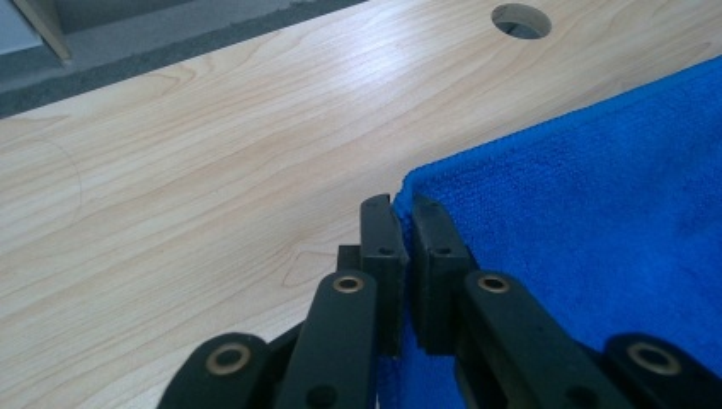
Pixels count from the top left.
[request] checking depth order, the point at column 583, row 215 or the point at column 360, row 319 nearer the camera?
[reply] the point at column 360, row 319
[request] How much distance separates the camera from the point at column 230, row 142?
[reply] ~22.6 cm
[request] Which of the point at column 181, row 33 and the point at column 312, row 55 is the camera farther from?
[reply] the point at column 181, row 33
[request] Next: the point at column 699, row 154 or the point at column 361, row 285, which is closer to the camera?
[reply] the point at column 361, row 285
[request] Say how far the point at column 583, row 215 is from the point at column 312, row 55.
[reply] ~20.6 cm
